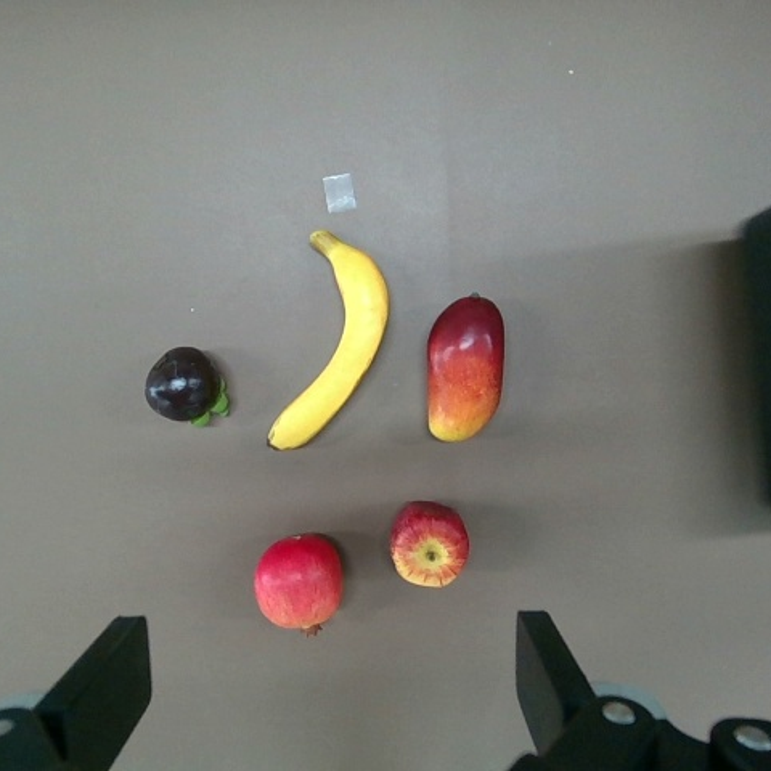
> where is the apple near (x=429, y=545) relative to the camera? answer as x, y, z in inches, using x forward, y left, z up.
(20.2, -1.7, -5.0)
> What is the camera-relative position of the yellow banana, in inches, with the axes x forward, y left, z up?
(20.6, 2.5, -1.0)
